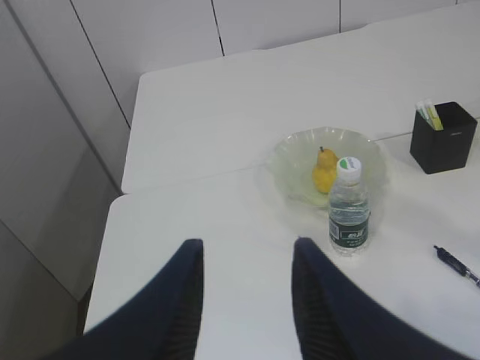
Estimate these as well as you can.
Q1. Panning which way, left or right, would carry the pen holder seen at 439,150 out of view before it ever reaches the centre?
(A) left
(B) right
A1. A

Q2. If the bottle seen at 349,211 were pushed directly away from the centre of the photo, which way would it move in the image, left or right?
(A) left
(B) right
A2. B

Q3. Pushing it toward the image centre, which direction does the pen holder seen at 439,150 go: left or right?
(A) right
(B) left
A3. B

